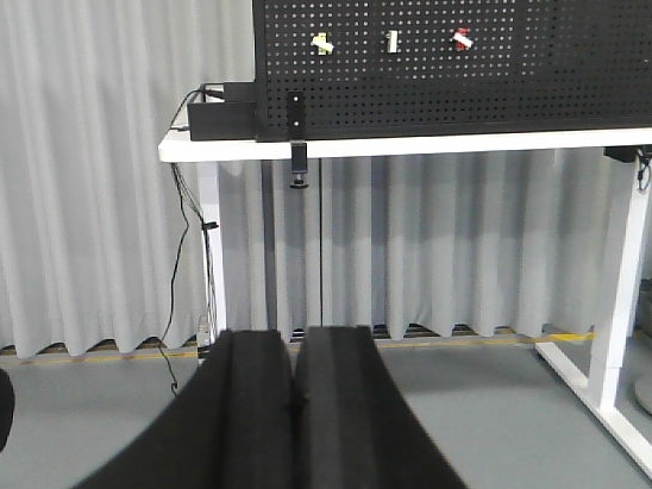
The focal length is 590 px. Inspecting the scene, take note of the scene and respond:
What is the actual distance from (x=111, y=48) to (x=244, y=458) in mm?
1821

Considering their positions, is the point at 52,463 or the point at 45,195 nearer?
the point at 52,463

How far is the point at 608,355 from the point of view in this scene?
1.67 metres

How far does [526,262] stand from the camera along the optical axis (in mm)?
2043

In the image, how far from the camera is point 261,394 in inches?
3.81

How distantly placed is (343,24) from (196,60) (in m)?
0.80

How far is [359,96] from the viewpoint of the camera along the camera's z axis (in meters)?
1.09

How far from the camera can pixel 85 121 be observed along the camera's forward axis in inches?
68.12

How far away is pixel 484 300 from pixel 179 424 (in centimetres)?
206.5

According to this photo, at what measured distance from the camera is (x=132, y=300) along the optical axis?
195.1 centimetres

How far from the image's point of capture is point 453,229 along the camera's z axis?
1952mm

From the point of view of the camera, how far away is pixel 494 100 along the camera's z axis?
1.12 m

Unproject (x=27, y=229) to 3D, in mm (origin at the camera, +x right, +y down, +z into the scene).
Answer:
(-954, -49, 1850)

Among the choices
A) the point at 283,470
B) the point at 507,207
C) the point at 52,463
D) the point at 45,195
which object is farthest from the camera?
the point at 507,207

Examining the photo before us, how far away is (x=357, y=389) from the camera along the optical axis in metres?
0.10

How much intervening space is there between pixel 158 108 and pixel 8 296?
78.5cm

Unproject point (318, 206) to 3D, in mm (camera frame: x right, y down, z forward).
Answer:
(-24, -121, 1869)

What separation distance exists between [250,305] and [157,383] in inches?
15.06

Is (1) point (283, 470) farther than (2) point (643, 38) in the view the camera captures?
No

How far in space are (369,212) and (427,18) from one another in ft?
2.97

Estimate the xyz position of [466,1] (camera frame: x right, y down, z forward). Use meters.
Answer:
(0.251, -0.433, 1.055)

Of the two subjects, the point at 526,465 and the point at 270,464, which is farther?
the point at 526,465

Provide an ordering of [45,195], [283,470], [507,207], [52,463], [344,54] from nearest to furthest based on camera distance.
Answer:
[283,470] → [344,54] → [52,463] → [45,195] → [507,207]
